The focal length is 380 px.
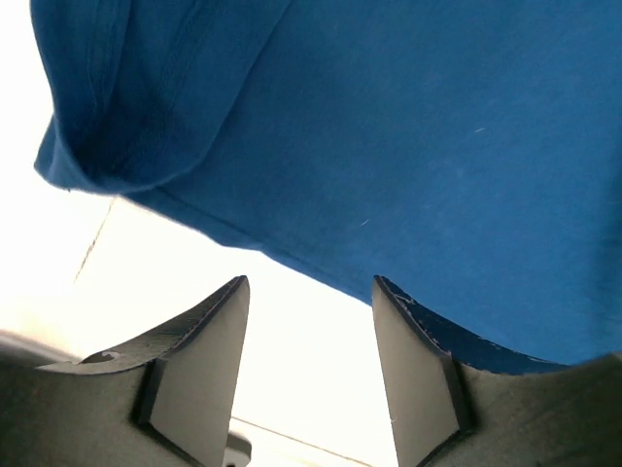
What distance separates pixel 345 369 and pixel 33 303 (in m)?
0.163

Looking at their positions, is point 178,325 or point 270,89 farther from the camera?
point 270,89

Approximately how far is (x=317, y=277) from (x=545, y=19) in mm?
138

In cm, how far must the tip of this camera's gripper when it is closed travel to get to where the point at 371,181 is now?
5.2

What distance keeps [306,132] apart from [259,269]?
0.069 meters

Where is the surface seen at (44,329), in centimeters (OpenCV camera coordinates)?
(-13.5, 4.5, 18.8)

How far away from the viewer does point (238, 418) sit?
0.749 feet

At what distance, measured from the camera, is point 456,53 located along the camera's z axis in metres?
0.142

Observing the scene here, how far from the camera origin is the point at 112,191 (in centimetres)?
14.7

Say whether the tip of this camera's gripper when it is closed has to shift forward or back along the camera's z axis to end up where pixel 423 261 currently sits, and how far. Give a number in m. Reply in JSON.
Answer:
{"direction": "forward", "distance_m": 0.035}

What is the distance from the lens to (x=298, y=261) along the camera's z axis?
180 mm

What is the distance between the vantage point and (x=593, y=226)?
7.21 inches

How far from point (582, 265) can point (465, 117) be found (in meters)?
0.107

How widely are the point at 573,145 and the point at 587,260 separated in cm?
6.5

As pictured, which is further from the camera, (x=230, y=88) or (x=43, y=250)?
(x=43, y=250)

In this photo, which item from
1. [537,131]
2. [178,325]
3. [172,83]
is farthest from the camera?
[537,131]

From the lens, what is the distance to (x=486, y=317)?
0.206m

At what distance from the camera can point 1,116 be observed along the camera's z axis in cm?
14.1

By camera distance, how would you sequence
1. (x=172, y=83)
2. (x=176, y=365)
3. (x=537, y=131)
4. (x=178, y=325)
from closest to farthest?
(x=176, y=365), (x=178, y=325), (x=172, y=83), (x=537, y=131)

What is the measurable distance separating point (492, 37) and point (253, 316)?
16.0cm

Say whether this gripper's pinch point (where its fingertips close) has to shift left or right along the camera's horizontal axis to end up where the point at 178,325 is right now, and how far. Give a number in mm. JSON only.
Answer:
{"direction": "left", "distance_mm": 32}

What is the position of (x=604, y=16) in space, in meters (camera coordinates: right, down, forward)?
(0.107, -0.082, 0.139)

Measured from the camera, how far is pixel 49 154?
0.146 m

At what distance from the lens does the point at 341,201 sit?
16.7cm

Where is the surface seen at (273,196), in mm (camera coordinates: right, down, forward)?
(-17, -19, 163)

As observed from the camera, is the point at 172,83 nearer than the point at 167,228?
Yes

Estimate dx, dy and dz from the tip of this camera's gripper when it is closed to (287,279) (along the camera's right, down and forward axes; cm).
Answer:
(-1.1, 0.2, 3.7)
